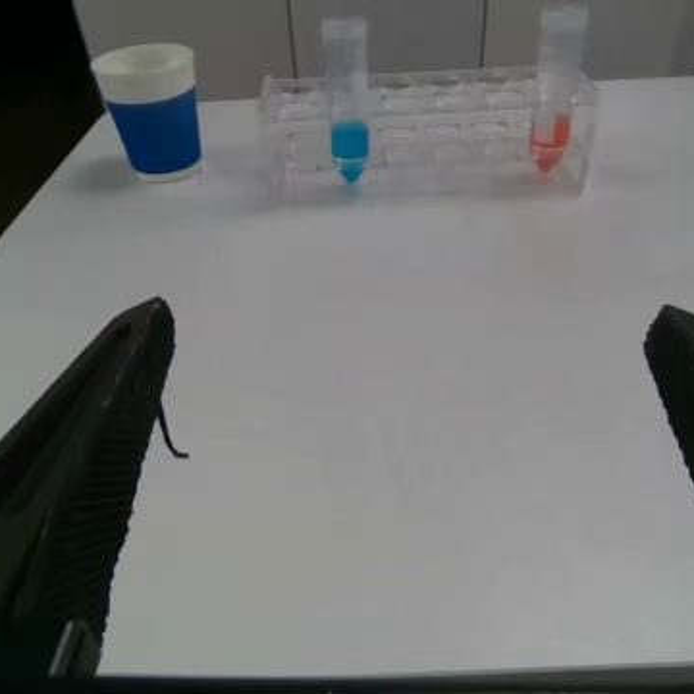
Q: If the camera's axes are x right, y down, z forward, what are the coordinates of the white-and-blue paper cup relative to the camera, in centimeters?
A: -15.0, -19.7, 45.1
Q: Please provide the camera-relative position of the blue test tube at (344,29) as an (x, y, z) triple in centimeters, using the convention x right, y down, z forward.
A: -0.5, -21.0, 41.4
